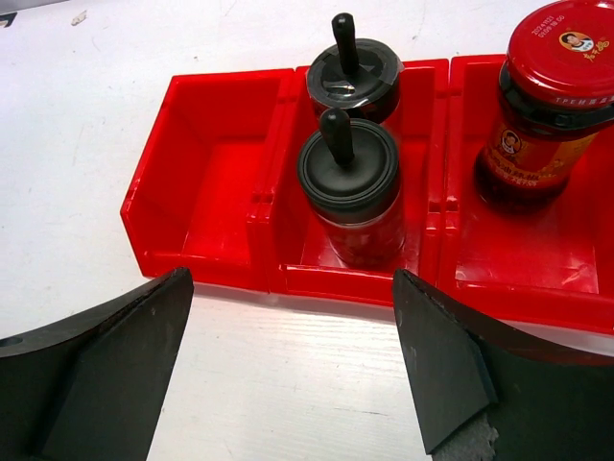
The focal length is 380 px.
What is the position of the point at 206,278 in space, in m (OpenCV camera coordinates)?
(-0.081, 0.034, 0.304)

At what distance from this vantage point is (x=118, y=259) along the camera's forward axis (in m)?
0.377

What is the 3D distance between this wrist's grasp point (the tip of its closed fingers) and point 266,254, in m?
0.123

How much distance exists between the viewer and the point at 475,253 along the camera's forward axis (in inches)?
11.31

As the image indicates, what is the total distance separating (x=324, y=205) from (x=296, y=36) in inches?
12.08

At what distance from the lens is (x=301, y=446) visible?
0.882ft

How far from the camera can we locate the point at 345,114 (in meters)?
0.188

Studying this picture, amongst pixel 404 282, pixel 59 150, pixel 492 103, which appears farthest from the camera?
pixel 59 150

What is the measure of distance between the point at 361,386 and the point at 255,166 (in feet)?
0.738

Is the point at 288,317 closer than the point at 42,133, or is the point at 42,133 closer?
the point at 288,317

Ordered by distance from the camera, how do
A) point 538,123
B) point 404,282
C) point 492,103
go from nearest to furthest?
point 404,282 < point 538,123 < point 492,103

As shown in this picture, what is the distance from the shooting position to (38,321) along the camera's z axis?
373mm

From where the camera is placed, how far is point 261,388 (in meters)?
0.292

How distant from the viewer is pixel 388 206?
224 mm

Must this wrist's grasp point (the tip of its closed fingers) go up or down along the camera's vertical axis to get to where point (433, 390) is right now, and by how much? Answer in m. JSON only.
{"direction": "down", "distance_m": 0.026}

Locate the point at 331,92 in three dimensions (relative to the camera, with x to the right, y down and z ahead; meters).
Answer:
(0.016, -0.093, 0.243)

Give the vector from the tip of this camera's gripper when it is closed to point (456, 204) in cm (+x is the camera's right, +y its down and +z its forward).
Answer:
(9.6, -3.6, 7.6)

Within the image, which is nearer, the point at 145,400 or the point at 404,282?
the point at 145,400

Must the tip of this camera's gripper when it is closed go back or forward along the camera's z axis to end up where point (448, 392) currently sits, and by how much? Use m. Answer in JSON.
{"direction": "back", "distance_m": 0.058}

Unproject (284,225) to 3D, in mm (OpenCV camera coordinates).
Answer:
(-17, -8, 280)

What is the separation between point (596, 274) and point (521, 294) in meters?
0.080

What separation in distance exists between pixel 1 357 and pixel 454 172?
0.762ft

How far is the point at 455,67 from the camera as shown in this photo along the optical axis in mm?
265

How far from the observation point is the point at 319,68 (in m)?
0.253

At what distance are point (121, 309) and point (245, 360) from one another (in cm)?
22.0

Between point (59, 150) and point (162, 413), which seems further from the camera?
point (59, 150)

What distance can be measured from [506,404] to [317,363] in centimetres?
23.6
